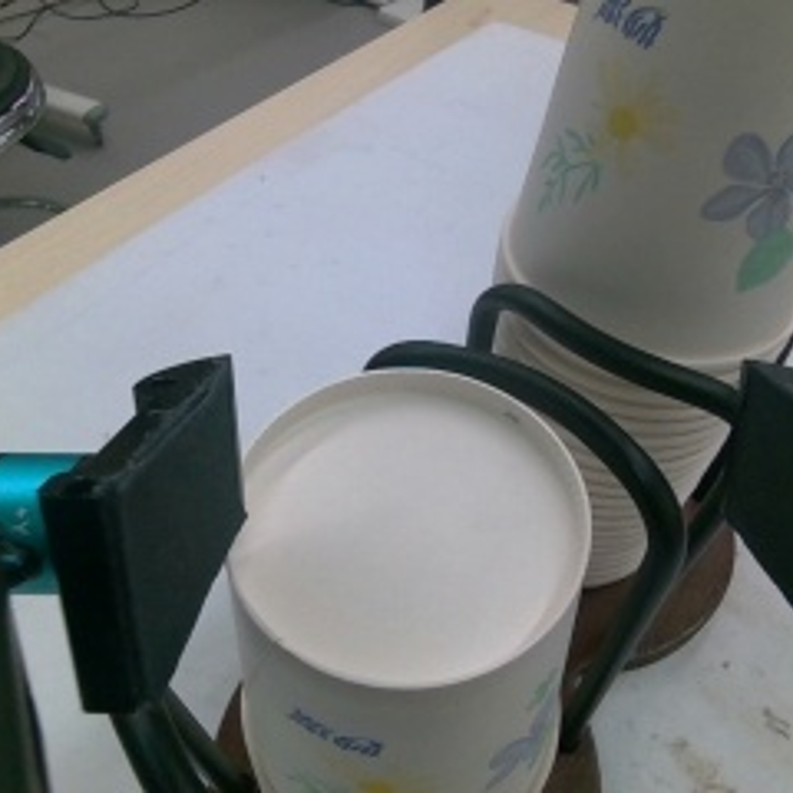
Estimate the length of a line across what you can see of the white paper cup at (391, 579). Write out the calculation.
Real span ≈ 4.7 cm
Endpoints: (232, 577), (579, 583)
Span in the image = √((579 − 232)² + (583 − 577)²) = 347 px
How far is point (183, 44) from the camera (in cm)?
190.7
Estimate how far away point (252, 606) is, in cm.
9.1
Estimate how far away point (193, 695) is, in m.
0.219
